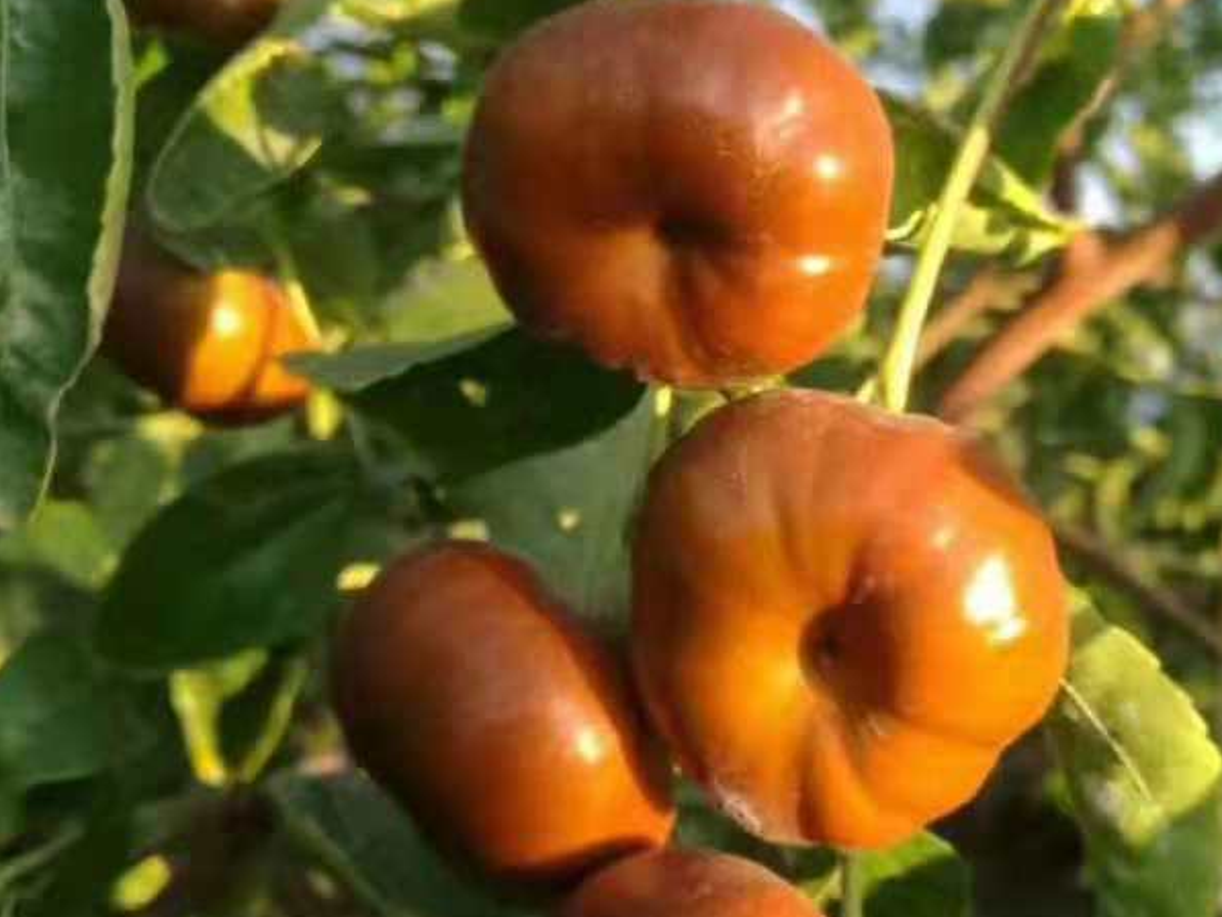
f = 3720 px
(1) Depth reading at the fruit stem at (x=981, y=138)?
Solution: Roughly 277 mm.
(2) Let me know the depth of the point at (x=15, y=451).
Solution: It's about 253 mm away.
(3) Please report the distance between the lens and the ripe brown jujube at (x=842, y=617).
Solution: Somewhere near 252 mm.
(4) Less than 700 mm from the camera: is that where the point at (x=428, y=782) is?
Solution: Yes
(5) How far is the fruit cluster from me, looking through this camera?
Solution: I'd say 250 mm.
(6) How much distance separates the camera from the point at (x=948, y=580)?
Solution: The depth is 249 mm.
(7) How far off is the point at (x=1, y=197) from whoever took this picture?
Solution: 253 mm from the camera.
